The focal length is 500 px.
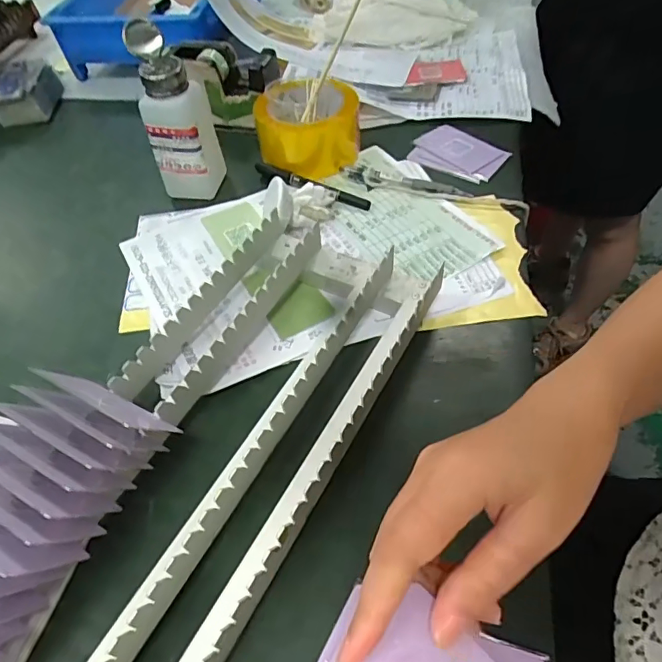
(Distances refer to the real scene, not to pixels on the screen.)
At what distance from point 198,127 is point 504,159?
310 millimetres

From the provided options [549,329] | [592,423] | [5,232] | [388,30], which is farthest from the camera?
[549,329]

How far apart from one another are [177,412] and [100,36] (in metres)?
0.55

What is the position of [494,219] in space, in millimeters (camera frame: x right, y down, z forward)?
(155, -105, 476)

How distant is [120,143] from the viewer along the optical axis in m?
0.58

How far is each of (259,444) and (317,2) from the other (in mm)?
699

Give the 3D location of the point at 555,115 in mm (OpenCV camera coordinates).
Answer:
(270, -259, 608)

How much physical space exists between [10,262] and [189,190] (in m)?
0.18

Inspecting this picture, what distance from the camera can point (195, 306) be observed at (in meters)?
0.38

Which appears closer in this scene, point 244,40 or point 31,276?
point 31,276

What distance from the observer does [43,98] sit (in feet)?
2.09

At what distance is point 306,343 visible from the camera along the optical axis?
0.40 m

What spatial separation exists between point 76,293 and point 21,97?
1.127ft

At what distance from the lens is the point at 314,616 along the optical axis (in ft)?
0.94

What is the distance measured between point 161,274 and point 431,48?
19.39 inches

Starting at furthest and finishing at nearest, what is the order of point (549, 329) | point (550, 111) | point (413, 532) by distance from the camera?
point (549, 329), point (550, 111), point (413, 532)

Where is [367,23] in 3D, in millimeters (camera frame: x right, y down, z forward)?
(48, -406, 668)

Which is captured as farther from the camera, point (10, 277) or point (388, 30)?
point (388, 30)

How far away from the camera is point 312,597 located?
0.29 metres

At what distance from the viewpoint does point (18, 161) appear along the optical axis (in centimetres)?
58.5

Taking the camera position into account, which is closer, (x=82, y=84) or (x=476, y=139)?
(x=476, y=139)

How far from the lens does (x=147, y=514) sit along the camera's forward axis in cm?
32.3

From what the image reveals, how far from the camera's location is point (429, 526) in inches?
7.67
